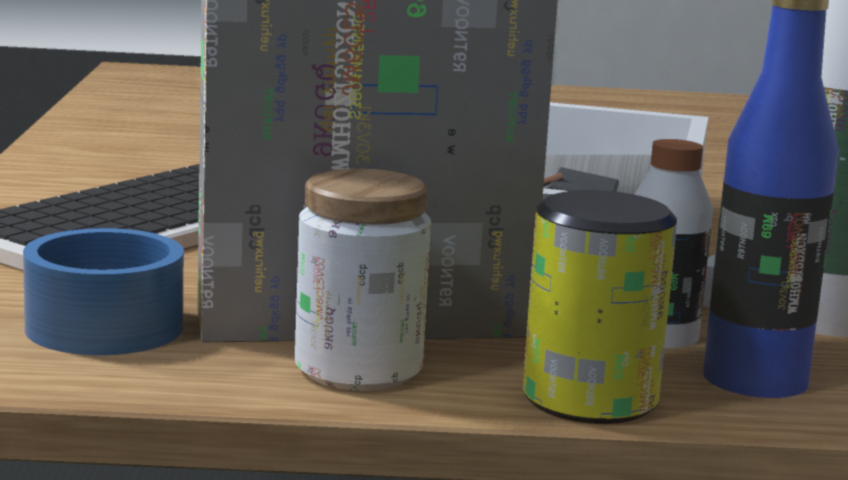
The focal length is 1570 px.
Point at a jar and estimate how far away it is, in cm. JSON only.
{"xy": [362, 279], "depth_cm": 83.1}
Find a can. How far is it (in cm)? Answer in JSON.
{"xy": [598, 305], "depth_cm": 80.6}
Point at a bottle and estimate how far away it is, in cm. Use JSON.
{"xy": [775, 216], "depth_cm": 84.9}
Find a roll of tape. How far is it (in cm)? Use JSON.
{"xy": [103, 296], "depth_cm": 87.6}
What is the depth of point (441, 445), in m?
0.814
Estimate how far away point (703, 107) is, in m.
1.693
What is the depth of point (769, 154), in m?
0.842
